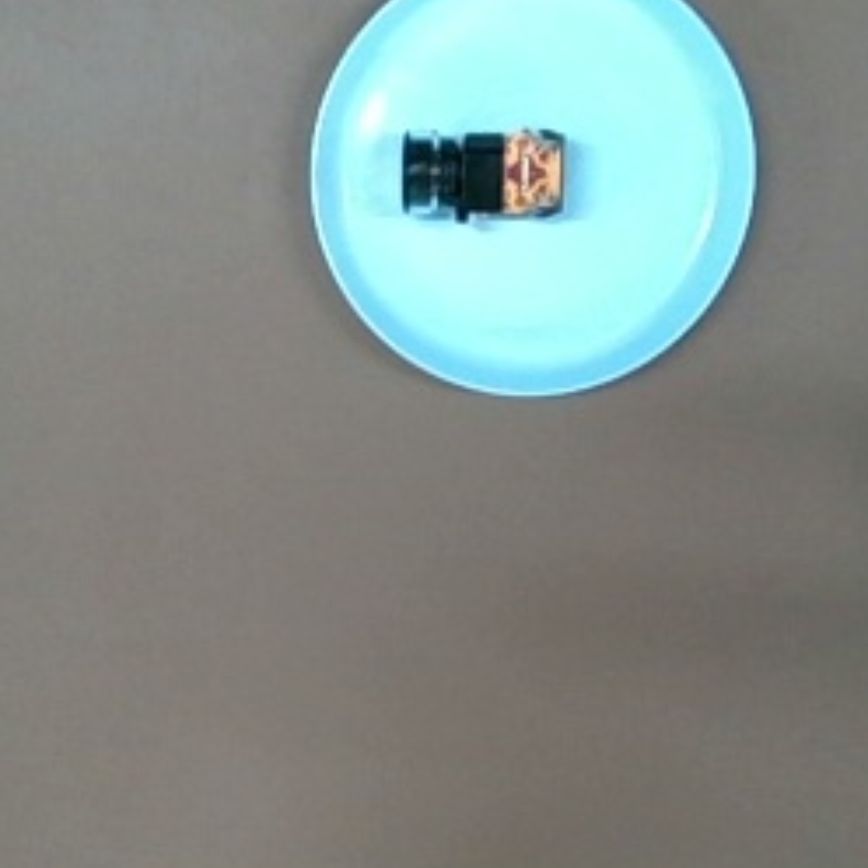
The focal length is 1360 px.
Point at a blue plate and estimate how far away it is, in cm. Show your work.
Location: (533, 33)
Opposite edges: (313, 171), (754, 171)
Apparent span = 754 - 313 = 441 px
Actual span ≈ 18.6 cm
Depth = focal length × actual span / apparent span = 1360 × 18.6 / 441 = 57.4 cm
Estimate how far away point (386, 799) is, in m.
0.65
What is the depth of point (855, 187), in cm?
58.2
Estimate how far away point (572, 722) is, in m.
0.64
